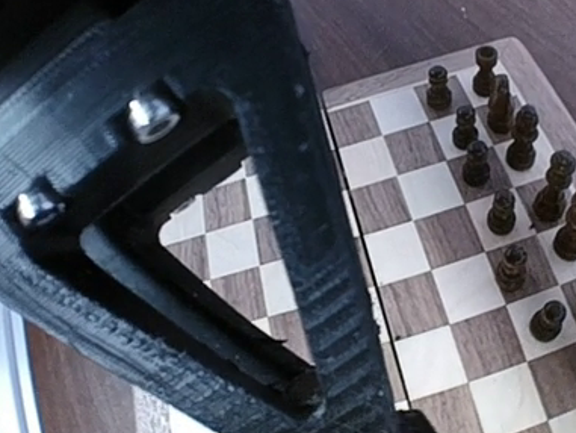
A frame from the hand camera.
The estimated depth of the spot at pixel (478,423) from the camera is 21.1 centimeters.
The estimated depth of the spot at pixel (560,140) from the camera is 26.8 centimeters.
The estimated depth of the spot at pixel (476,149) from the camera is 25.5 centimeters.
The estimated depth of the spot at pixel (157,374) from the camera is 7.2 centimeters.
